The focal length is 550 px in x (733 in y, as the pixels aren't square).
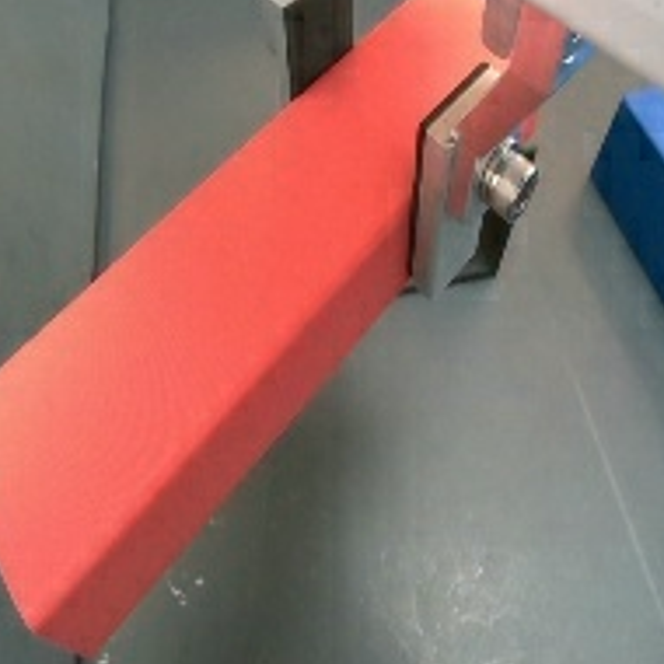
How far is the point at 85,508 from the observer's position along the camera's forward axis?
109 millimetres

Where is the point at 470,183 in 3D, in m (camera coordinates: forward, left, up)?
(0.123, -0.032, 0.026)

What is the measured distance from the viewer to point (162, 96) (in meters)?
0.374

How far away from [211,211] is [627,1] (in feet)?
0.326

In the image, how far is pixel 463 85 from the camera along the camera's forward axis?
0.122 meters

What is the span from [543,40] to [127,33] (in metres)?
0.378

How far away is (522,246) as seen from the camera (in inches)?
12.83

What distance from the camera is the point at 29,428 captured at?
4.56 inches

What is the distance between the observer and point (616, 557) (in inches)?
9.88

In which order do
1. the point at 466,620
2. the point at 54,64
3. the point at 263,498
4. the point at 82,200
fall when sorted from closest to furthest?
the point at 466,620 → the point at 263,498 → the point at 82,200 → the point at 54,64

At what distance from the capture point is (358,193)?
13.6 cm

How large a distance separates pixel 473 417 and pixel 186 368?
0.193m

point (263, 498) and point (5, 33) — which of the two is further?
point (5, 33)

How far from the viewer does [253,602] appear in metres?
0.242

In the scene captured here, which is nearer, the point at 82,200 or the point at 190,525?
the point at 190,525

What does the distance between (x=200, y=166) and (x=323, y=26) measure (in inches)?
8.53

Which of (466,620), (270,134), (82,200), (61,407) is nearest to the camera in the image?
(61,407)

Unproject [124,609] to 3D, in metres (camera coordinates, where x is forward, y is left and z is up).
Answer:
(0.123, 0.046, -0.046)

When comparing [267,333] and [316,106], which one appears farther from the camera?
[316,106]

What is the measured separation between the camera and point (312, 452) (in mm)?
270

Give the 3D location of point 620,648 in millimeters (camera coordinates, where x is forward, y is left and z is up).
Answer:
(235, -125, -103)

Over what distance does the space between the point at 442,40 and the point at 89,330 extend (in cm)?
11.3
